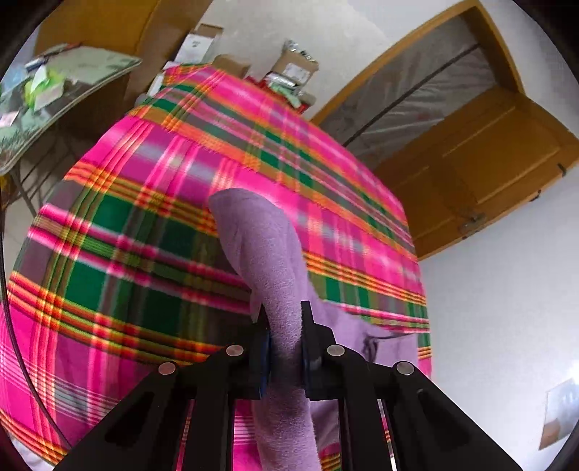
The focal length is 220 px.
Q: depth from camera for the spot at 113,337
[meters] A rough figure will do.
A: Roughly 0.13 m from the viewpoint.
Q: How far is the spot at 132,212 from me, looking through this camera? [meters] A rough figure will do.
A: Close to 0.19 m.
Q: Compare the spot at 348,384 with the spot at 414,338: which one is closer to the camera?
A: The spot at 348,384, by the look of it.
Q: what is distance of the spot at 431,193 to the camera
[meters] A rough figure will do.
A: Roughly 1.22 m.
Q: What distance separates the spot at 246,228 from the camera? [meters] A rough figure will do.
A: About 0.13 m from the camera.
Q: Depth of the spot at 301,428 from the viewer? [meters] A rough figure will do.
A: The depth is 0.09 m.
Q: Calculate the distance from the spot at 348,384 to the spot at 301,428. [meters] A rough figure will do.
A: It's about 0.06 m.
